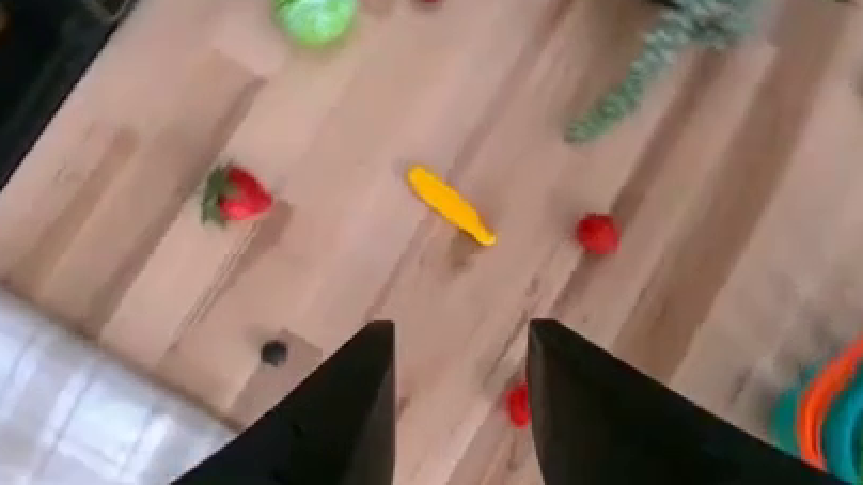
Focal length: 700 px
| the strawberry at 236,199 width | 3.5 cm |
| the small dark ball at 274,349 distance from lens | 40.1 cm |
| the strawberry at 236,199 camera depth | 38.6 cm |
